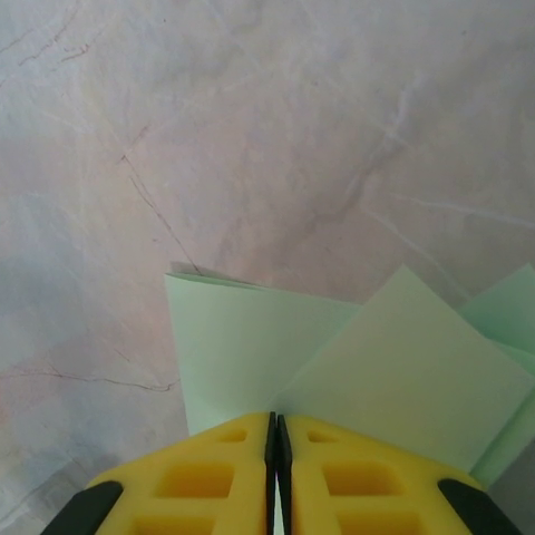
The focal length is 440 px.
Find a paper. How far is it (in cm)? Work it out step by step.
Position in the image: (409, 378)
Edges: (338, 335), (479, 456)
Apparent size = sqrt((479 - 338)^2 + (456 - 335)^2) = 186 px
Real size ≈ 2.9 cm
Distance from the camera = focal length * real size / apparent size = 440 * 2.9 / 186 = 6.9 cm
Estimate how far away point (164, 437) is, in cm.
12.3
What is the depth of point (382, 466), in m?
0.068
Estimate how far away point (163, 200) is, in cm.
9.3
